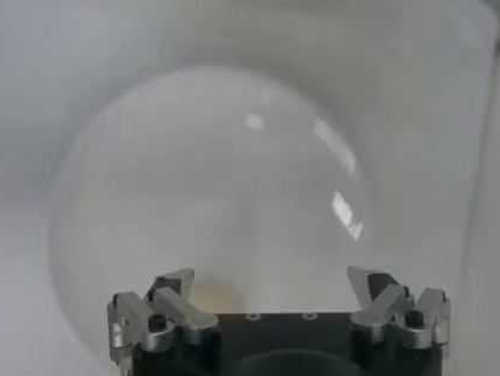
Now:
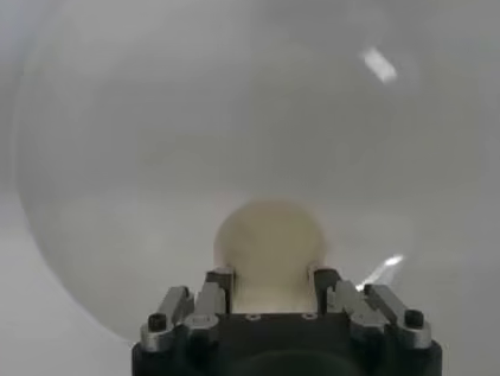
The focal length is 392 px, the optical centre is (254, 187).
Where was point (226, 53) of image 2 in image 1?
[224, 150]
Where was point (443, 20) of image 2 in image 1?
[392, 143]
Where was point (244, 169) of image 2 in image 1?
[225, 239]
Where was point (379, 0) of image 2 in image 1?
[345, 122]
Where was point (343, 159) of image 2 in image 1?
[303, 240]
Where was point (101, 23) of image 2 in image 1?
[133, 118]
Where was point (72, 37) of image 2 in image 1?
[110, 127]
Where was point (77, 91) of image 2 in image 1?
[105, 167]
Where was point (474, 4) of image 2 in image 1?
[416, 133]
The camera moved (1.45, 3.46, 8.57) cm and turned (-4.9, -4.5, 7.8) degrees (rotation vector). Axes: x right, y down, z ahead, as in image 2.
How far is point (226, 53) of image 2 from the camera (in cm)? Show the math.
In image 1: (224, 150)
Lens distortion: small
With the camera's turn undone = (224, 150) rotated by (4.9, 4.5, -7.8) degrees = (248, 118)
Disparity in y = 118 - 53 = 65 px
Pixels from centre = 118 - 187 = -69 px
Depth = (focal length * move down - pixels from centre * move ahead) / disparity = (392 * 3.46 - (-69) * 8.57) / 65 = (1356.32 - (-591.33)) / 65 = 1947.65 / 65 = 30.0 cm
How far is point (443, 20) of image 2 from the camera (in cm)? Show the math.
In image 1: (392, 143)
Lens distortion: small
With the camera's turn undone = (392, 143) rotated by (4.9, 4.5, -7.8) degrees = (420, 85)
Disparity in y = 85 - 20 = 65 px
Pixels from centre = 85 - 187 = -102 px
Depth = (focal length * move down - pixels from centre * move ahead) / disparity = (392 * 3.46 - (-102) * 8.57) / 65 = (1356.32 - (-874.14)) / 65 = 2230.46 / 65 = 34.3 cm
